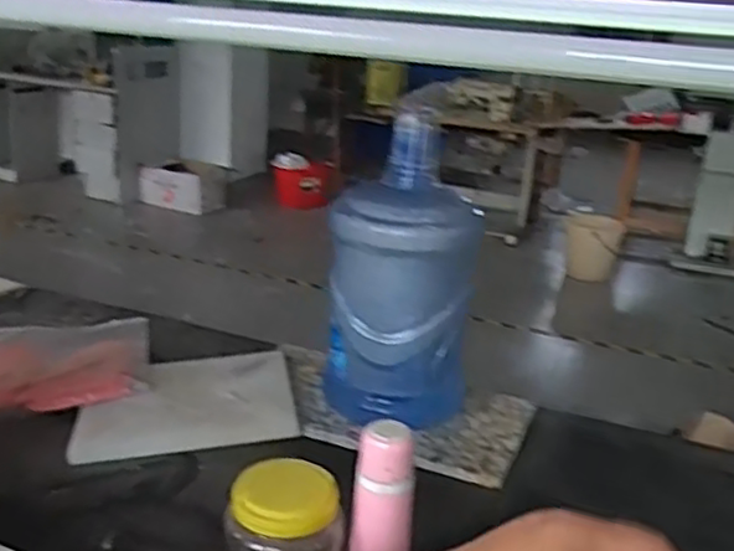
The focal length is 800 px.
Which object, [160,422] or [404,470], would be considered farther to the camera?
[160,422]

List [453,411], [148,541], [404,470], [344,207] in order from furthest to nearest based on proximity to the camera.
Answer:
[453,411], [344,207], [148,541], [404,470]

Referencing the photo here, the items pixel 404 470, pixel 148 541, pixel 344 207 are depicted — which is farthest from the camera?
pixel 344 207

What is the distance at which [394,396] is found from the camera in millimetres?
1315

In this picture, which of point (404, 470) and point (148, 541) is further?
point (148, 541)

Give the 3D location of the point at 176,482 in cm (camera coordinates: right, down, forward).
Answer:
(-27.2, 29.5, 113.8)

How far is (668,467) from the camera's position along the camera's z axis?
131.6cm

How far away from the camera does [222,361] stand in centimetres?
144.4

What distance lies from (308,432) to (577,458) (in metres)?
0.467

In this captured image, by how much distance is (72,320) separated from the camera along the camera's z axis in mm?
1662

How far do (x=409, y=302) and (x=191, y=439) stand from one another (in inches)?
15.75

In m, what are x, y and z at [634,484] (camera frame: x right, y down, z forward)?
(0.447, 0.349, 1.327)

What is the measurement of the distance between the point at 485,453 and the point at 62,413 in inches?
26.77

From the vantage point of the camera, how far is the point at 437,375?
1.296 meters

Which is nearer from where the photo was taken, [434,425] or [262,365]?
[434,425]

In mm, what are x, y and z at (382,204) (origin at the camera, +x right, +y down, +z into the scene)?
(24, -109, 1217)

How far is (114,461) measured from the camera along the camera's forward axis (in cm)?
118.8

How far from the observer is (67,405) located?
1299 millimetres

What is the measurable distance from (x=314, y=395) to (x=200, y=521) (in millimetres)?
365

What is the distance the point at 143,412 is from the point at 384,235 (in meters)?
0.488

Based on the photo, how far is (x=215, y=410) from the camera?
1.296m

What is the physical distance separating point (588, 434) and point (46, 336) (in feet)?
3.378

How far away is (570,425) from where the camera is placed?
4.543ft
